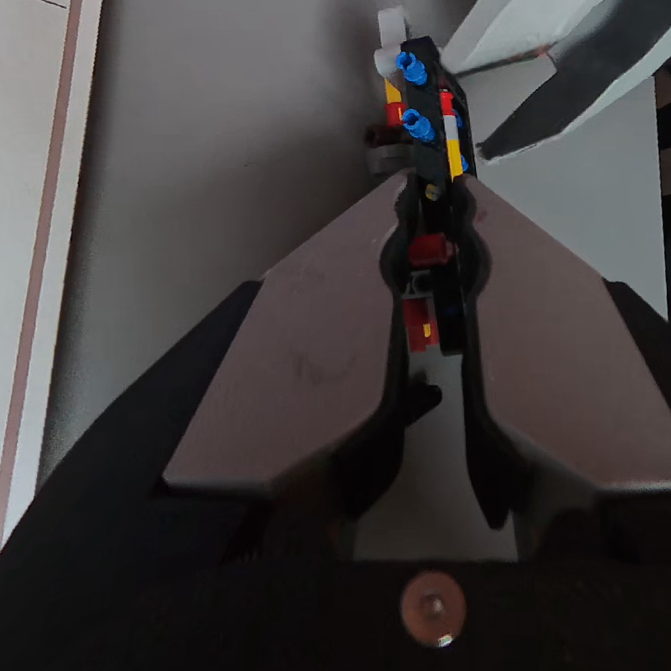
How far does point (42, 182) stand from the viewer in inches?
5.25

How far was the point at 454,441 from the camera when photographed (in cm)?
19.9

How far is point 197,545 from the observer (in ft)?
0.222

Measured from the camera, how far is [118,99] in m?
0.145

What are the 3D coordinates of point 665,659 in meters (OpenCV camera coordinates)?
(0.029, 0.027, 0.048)

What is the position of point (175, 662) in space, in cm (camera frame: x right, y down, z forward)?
(-1.2, 2.6, 5.6)

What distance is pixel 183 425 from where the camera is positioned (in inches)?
3.13

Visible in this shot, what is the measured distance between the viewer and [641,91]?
0.275 m

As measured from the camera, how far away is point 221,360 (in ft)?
0.285

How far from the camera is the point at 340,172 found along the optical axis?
0.176 metres

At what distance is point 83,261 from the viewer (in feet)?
0.467
